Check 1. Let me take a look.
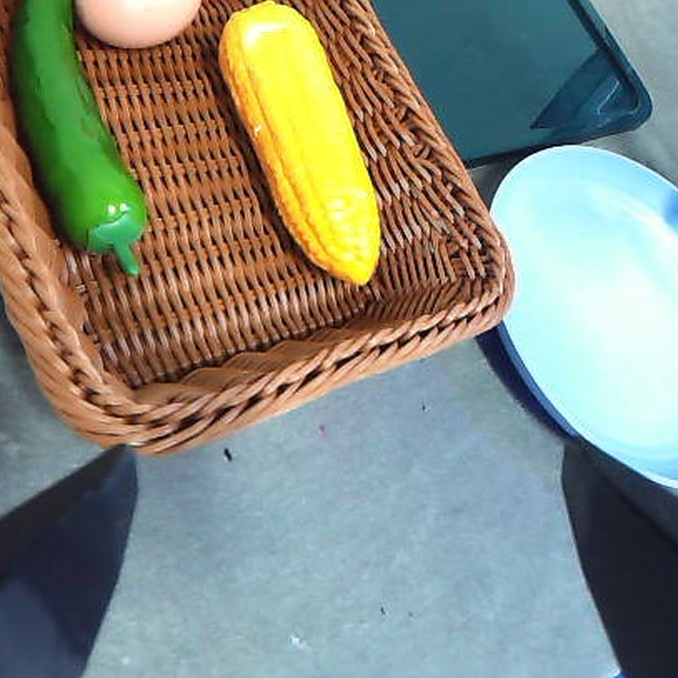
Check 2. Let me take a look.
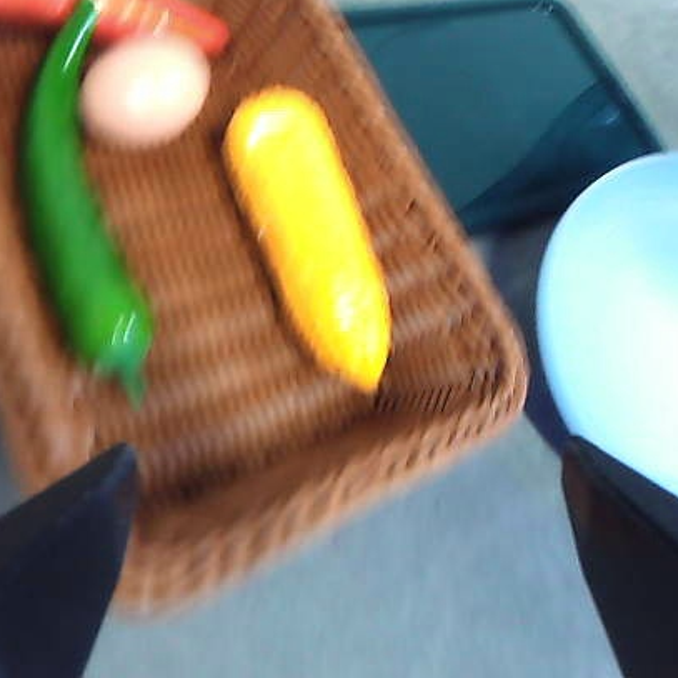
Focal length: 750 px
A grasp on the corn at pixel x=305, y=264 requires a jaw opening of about 4.8 centimeters.
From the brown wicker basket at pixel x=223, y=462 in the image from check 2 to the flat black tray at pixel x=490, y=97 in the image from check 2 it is 30.3 centimeters.
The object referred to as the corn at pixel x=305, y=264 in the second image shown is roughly 14.2 centimeters long.
